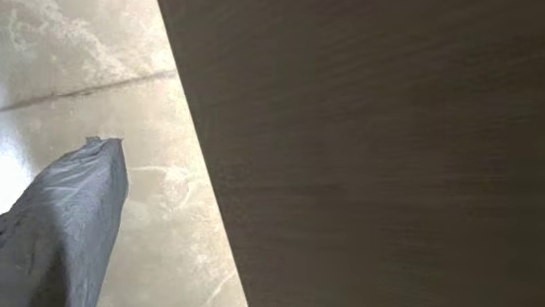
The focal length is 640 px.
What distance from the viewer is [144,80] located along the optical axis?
0.577 metres

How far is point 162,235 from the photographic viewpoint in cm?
57.2

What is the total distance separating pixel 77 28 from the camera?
1.820 feet

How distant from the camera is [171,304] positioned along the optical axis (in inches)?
22.42

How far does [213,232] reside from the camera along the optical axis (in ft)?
1.953

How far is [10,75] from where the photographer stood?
527 mm

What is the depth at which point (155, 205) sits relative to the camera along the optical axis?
0.572 metres

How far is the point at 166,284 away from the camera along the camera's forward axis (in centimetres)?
56.9

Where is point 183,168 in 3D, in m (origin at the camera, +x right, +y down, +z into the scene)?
(-0.079, 0.015, 0.586)

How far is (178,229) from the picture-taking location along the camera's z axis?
57.9cm
